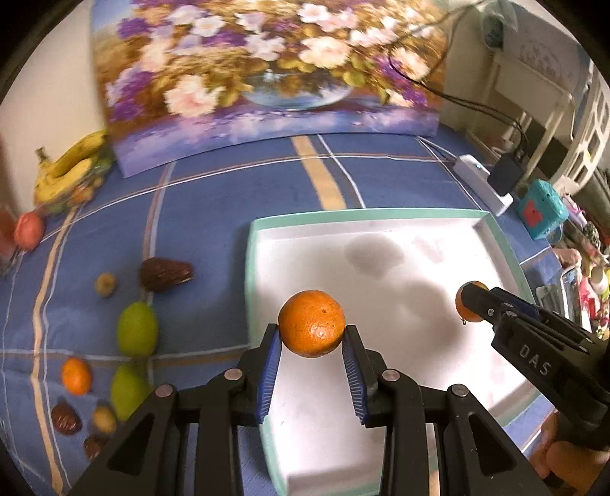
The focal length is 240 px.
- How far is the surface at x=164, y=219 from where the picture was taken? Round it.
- 23 centimeters
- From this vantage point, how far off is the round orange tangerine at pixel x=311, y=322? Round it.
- 11 centimeters
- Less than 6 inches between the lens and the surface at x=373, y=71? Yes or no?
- no
